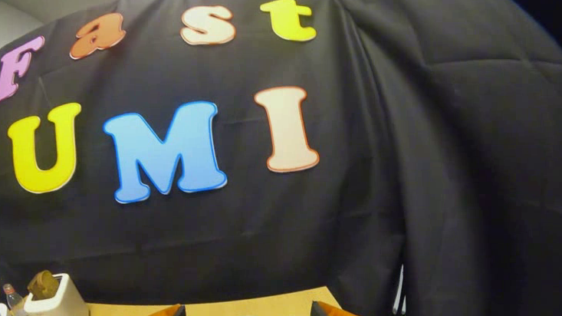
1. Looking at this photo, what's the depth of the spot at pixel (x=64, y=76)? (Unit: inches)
21.3 inches.
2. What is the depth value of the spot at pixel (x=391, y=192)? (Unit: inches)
29.4 inches.
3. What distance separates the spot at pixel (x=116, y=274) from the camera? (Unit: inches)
22.3 inches.
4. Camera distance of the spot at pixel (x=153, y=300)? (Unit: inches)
23.5 inches.
